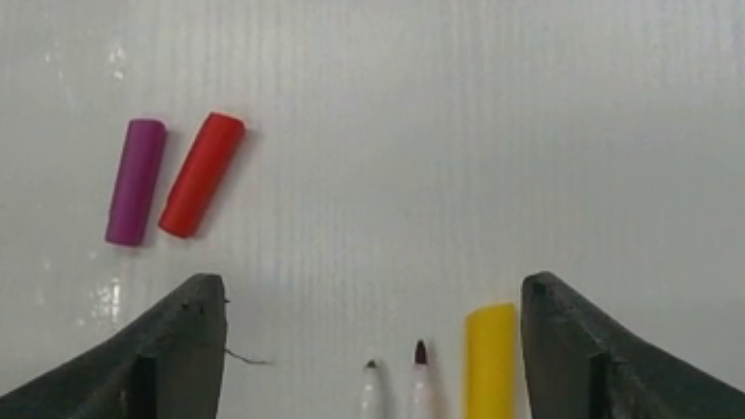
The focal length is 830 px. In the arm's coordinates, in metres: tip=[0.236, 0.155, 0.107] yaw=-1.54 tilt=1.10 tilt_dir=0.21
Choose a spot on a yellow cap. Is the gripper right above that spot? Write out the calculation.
Yellow cap: at (487, 398)
Spot straight below the gripper: (478, 313)
Gap right in the picture ≈ 0.002 m
Gap up in the picture ≈ -0.023 m
Picture right, in the arm's axes = (cos(yaw), sin(yaw)) = (cos(-1.54), sin(-1.54)) = (0.031, -1.000)
Picture up, in the arm's axes = (-sin(yaw), cos(yaw)) = (1.000, 0.031)
Move = gap right × picture right + gap up × picture up = 0.002 × (0.031, -1.000) + (-0.023) × (1.000, 0.031) = (-0.023, -0.003) m
Target = tip + move = (0.236, 0.155) + (-0.023, -0.003) = (0.213, 0.152) m
Distance to move = √((-0.023)² + (-0.003)²) = 0.023 m
Lined up (within 0.02 m)? 0.023 ≥ 0.02, so no
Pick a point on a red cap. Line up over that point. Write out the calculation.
Red cap: at (221, 134)
Spot straight below the gripper: (478, 313)
Gap right in the picture ≈ -0.078 m
Gap up in the picture ≈ 0.056 m
Picture right, in the arm's axes = (cos(yaw), sin(yaw)) = (cos(-1.54), sin(-1.54)) = (0.031, -1.000)
Picture up, in the arm's axes = (-sin(yaw), cos(yaw)) = (1.000, 0.031)
Move = gap right × picture right + gap up × picture up = -0.078 × (0.031, -1.000) + 0.056 × (1.000, 0.031) = (0.054, 0.080) m
Target = tip + move = (0.236, 0.155) + (0.054, 0.080) = (0.290, 0.235) m
Distance to move = √(0.054² + 0.080²) = 0.097 m
Lined up to begin with (within 0.02 m)? 0.097 ≥ 0.02, so no
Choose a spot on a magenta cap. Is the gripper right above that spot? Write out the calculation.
Magenta cap: at (144, 140)
Spot straight below the gripper: (478, 313)
Gap right in the picture ≈ -0.105 m
Gap up in the picture ≈ 0.057 m
Picture right, in the arm's axes = (cos(yaw), sin(yaw)) = (cos(-1.54), sin(-1.54)) = (0.031, -1.000)
Picture up, in the arm's axes = (-sin(yaw), cos(yaw)) = (1.000, 0.031)
Move = gap right × picture right + gap up × picture up = -0.105 × (0.031, -1.000) + 0.057 × (1.000, 0.031) = (0.054, 0.107) m
Target = tip + move = (0.236, 0.155) + (0.054, 0.107) = (0.290, 0.262) m
Distance to move = √(0.054² + 0.107²) = 0.120 m
Lined up (within 0.02 m)? 0.120 ≥ 0.02, so no
